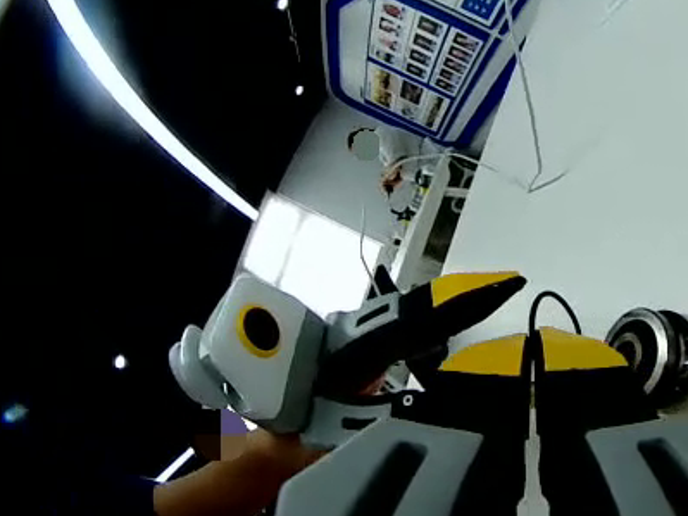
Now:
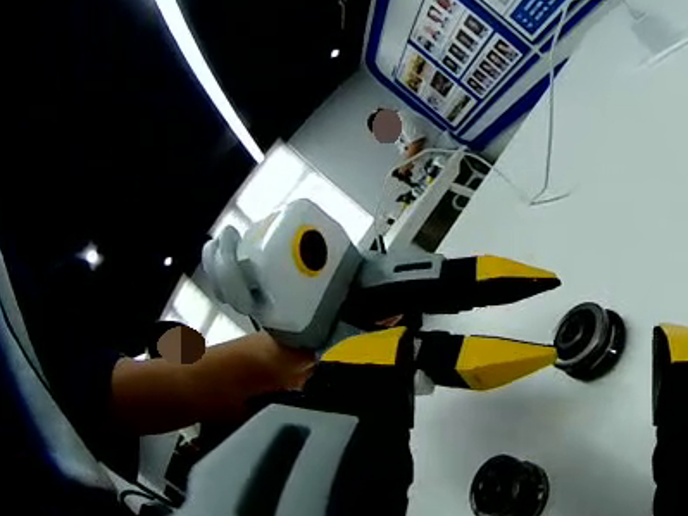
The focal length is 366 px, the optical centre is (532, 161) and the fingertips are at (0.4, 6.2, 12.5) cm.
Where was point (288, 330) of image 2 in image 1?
[264, 418]
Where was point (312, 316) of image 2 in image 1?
[283, 399]
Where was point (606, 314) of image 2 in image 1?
[664, 319]
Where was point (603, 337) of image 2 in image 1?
[671, 350]
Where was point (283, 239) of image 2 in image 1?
[228, 327]
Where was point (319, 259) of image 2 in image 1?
[272, 337]
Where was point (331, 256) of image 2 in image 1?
[285, 329]
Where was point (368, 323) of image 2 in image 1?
[349, 393]
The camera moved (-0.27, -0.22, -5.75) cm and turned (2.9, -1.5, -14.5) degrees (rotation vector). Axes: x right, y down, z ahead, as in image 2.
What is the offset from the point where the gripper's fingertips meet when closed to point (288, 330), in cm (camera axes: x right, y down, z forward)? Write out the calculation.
In image 1: (264, 418)
Lens distortion: too large to triangulate
Depth ≈ 14.6 cm
Right of the camera ≈ -12.9 cm
Down from the camera ≈ 8.9 cm
From the fingertips = (right, down, depth) - fingertips = (-12.9, 8.9, 14.6) - (0.4, 6.2, 12.5) = (-13.3, 2.7, 2.1) cm
Would the fingertips close on that exact spot? no
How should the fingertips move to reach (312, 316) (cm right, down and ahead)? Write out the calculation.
In image 1: (283, 399)
Lens distortion: too large to triangulate
Depth ≈ 15.4 cm
Right of the camera ≈ -11.5 cm
Down from the camera ≈ 8.2 cm
From the fingertips = (right, down, depth) - fingertips = (-11.5, 8.2, 15.4) - (0.4, 6.2, 12.5) = (-11.9, 2.0, 2.9) cm
Would the fingertips close on that exact spot? no
